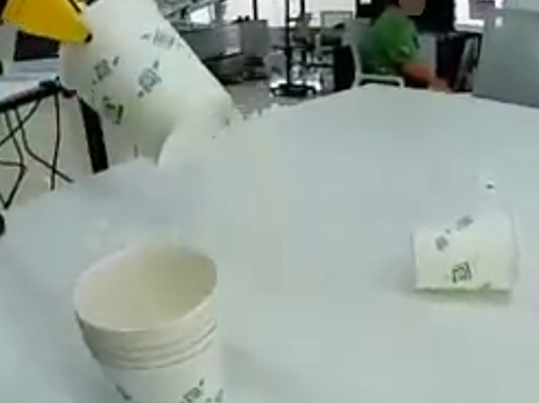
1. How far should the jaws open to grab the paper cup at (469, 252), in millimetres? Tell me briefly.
In reality, the paper cup at (469, 252) is 57 millimetres wide.
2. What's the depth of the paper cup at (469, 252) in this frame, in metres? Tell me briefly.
Seen from the camera, the paper cup at (469, 252) lies at a depth of 0.333 metres.
